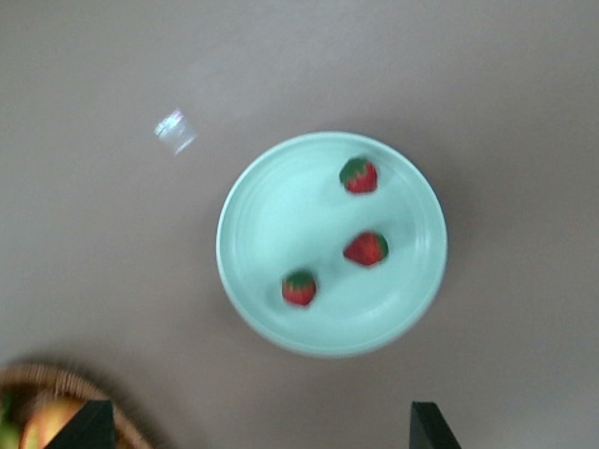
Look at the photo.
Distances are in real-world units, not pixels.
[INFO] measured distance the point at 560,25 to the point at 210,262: 0.359 meters
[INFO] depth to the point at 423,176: 0.412 meters
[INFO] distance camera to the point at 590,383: 0.482 meters
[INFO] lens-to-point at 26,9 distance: 0.410 meters
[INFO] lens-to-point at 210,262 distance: 0.462 meters
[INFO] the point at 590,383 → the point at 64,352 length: 0.511 meters
